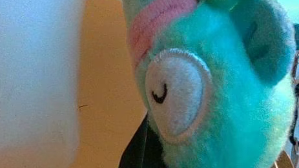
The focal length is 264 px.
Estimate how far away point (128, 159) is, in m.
0.07
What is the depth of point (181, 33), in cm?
6.2
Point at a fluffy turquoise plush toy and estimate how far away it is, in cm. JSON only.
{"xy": [210, 62], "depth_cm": 5.9}
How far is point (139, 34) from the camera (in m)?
0.07
